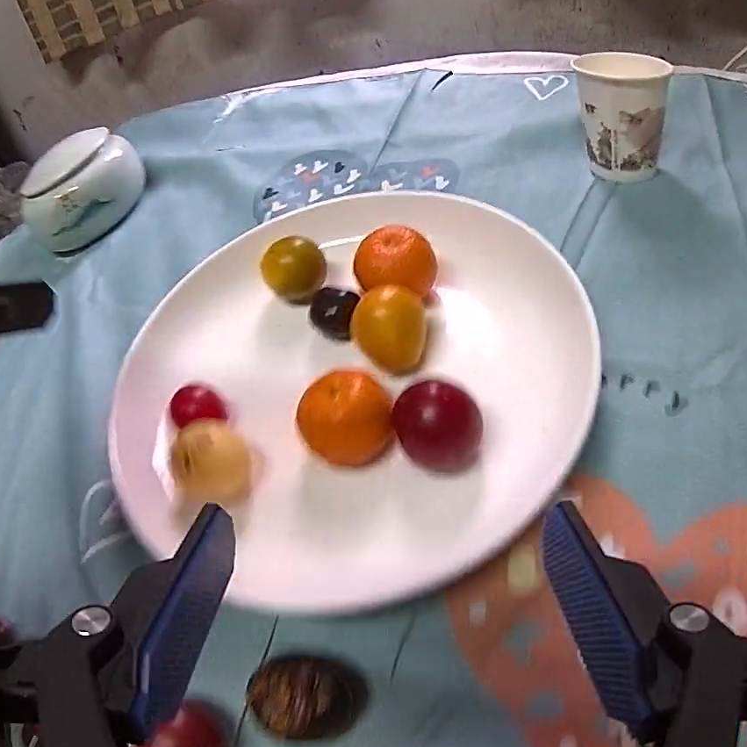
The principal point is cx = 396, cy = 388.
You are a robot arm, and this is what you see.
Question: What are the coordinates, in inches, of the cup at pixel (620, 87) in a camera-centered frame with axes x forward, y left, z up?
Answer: (11.2, -5.6, 7.1)

